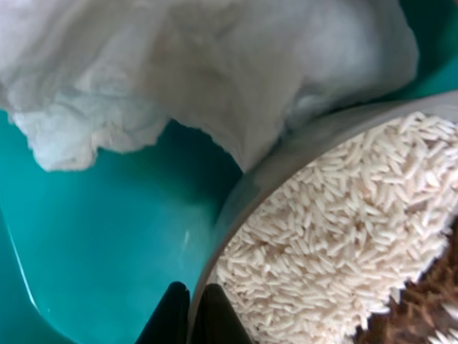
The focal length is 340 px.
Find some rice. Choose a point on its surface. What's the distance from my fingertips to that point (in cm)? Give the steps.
Where the fingertips would meet: at (191, 299), depth ≈ 9.5 cm
Rice: at (343, 238), depth ≈ 9.1 cm
Ahead = object depth − fingertip depth = 9.1 − 9.5 = -0.4 cm
Right of the fingertips ≈ 4.0 cm
Down from the fingertips ≈ -1.8 cm
Straight-line distance = √(ahead² + right² + down²) = √((-0.4)² + 4.0² + (-1.8)²) = 4.4 cm
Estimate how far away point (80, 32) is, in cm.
7.0
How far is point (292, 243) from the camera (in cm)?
9.5
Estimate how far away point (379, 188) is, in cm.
8.6
